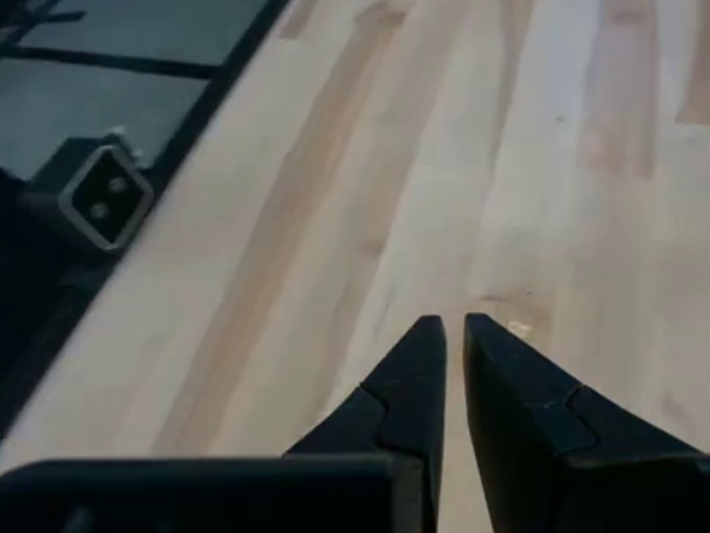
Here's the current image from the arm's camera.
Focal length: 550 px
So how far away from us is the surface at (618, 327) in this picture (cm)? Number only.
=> 24.7
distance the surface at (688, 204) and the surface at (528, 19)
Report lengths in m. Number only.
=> 0.185
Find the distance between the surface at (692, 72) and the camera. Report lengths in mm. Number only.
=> 327
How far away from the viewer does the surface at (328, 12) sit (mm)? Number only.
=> 421
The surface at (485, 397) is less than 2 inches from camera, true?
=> no
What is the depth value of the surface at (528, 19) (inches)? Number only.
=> 15.0
